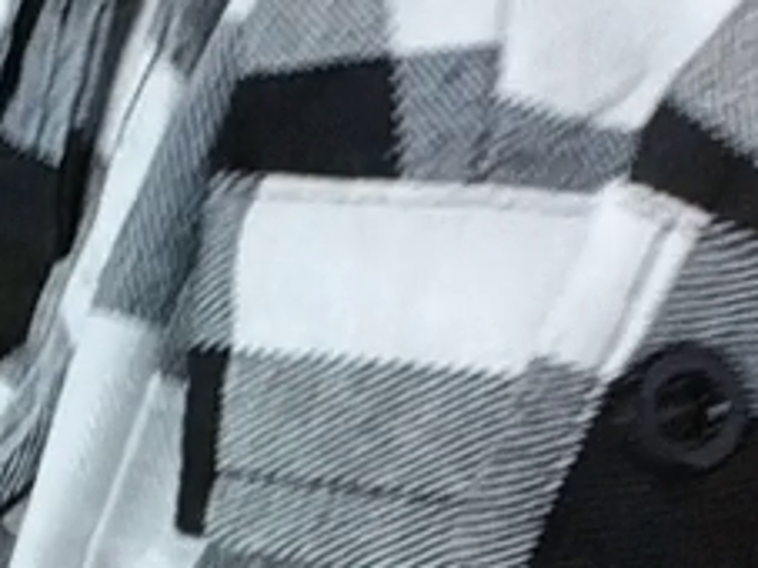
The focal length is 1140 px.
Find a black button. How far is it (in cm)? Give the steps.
Pixel: (689, 402)
Opposite edges: (691, 345), (691, 469)
Apparent size = 469 − 345 = 124 px
Real size ≈ 1.2 cm
Depth = focal length × real size ÷ apparent size = 1140 × 1.2 ÷ 124 = 11.0 cm
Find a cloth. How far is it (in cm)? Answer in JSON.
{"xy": [465, 536], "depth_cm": 11.3}
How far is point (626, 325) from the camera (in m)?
0.107
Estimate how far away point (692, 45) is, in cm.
10.6
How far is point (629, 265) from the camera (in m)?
0.106
